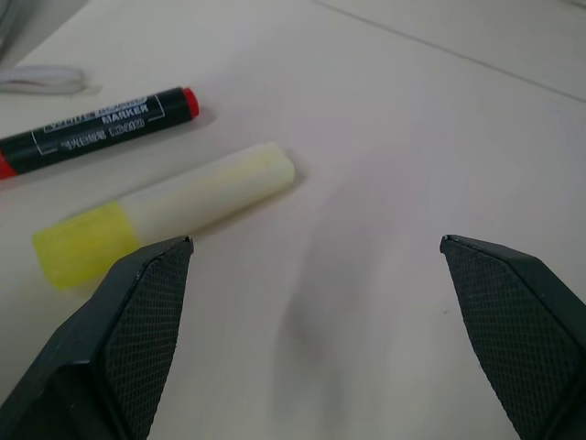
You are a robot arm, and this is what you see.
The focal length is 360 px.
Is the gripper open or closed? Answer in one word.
open
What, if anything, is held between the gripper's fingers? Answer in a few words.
nothing at all
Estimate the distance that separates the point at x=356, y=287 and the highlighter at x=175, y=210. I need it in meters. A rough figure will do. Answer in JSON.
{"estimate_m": 0.08}
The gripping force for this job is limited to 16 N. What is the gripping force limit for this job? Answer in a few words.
16 N
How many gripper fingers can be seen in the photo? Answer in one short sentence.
There are two gripper fingers in view.
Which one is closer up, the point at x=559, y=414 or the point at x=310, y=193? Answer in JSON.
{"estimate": "point at x=559, y=414"}
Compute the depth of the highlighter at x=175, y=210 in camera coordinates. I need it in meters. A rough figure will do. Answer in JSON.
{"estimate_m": 0.15}
